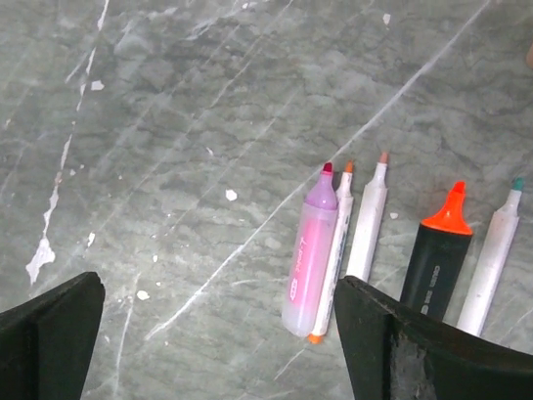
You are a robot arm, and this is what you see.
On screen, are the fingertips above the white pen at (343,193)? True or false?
False.
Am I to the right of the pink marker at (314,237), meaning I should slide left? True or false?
false
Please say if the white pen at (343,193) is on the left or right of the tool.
Right, judging by the image.
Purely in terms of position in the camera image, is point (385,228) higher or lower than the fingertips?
In the camera image, point (385,228) appears higher than the fingertips.
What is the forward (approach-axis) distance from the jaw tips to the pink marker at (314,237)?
Approximately 7.1 centimetres.
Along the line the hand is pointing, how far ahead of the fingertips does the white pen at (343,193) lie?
Estimated 9.2 centimetres.
